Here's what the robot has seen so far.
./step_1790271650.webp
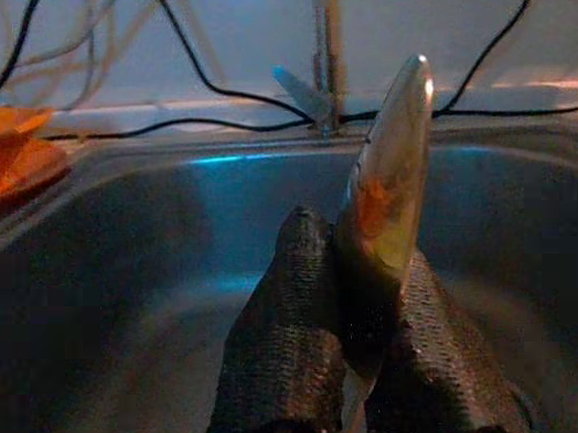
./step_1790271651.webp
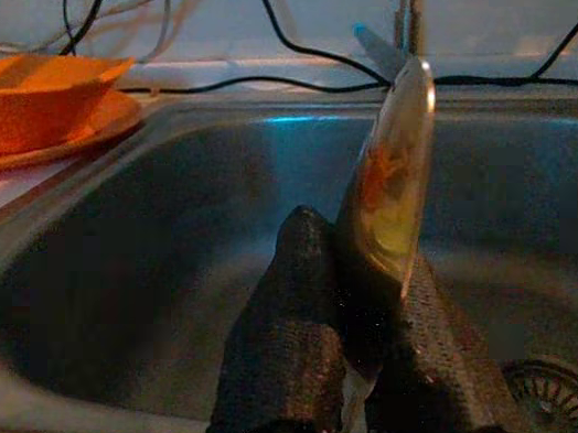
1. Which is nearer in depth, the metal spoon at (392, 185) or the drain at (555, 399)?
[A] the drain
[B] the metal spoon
B
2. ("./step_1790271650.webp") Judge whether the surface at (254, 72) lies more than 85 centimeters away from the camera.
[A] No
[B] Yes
A
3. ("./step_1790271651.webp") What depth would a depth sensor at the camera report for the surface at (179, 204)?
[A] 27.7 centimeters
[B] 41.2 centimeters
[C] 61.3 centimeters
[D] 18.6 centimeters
B
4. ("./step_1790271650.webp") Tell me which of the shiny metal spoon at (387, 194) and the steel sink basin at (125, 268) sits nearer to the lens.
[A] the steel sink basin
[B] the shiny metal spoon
B
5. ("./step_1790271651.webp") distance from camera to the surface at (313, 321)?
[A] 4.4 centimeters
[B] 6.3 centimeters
B
